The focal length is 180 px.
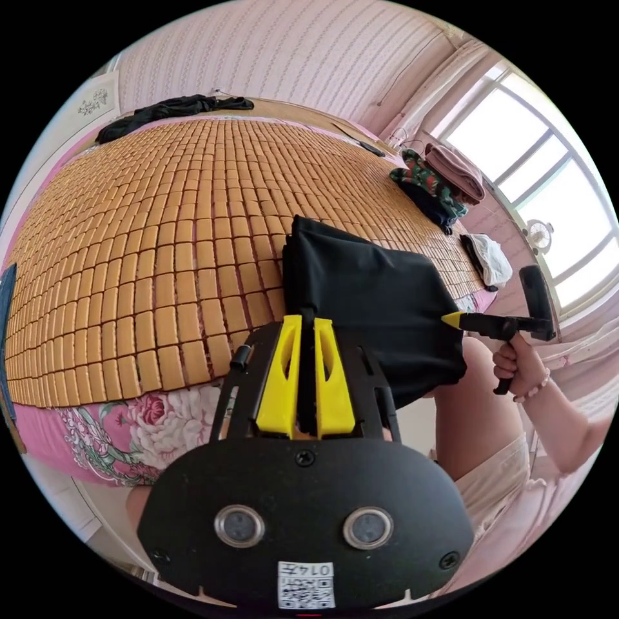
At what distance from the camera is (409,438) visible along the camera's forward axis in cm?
82.9

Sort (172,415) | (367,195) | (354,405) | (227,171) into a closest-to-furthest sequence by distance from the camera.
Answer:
(354,405)
(172,415)
(227,171)
(367,195)

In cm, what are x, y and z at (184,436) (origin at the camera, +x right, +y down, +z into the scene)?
(-12.6, 12.0, 12.9)

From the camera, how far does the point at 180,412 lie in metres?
0.14

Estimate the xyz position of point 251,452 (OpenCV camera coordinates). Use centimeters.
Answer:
(-1.9, 4.3, 4.6)

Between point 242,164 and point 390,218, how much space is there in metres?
0.40

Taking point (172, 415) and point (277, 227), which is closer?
point (172, 415)

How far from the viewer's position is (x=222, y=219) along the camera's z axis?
23.1cm

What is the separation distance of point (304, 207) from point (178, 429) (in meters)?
0.38

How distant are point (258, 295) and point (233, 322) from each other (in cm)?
4.4

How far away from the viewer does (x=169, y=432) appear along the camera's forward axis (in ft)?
0.40

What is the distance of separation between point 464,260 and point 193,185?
950 mm

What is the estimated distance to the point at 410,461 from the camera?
0.04 metres

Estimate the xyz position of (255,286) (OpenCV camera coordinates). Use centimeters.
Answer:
(-7.2, -3.5, 21.6)

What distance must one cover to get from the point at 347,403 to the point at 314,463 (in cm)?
2.9

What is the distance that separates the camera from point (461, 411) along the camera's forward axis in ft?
0.90

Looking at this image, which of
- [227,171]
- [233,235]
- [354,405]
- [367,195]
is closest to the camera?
[354,405]

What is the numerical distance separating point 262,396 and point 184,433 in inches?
5.79

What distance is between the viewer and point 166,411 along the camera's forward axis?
13.0cm

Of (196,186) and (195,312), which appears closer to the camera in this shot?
(195,312)

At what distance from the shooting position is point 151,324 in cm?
14.9

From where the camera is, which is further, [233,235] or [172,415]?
[233,235]

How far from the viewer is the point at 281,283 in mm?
230
